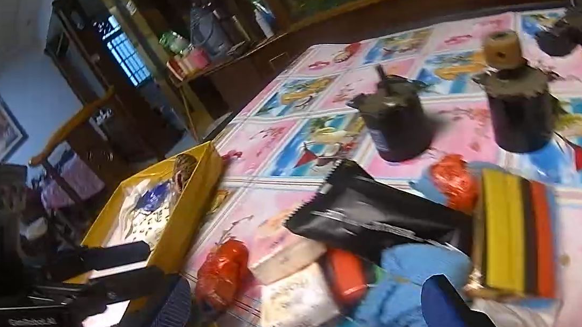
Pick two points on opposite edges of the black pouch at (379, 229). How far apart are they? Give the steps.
True span ≈ 5.0 cm
Edge pixels: (365, 260), (398, 189)
Span in pixels = √((398 − 365)² + (260 − 189)²) = 78 px
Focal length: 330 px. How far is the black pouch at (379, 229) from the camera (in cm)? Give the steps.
Distance from the camera = focal length × true span / span in pixels = 330 × 5.0 / 78 = 21.2 cm
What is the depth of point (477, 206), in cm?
17.9
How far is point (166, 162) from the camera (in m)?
0.523
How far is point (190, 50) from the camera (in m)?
1.958
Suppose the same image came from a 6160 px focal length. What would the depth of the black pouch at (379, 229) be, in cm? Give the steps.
Distance from the camera = focal length × true span / span in pixels = 6160 × 5.0 / 78 = 394.9 cm
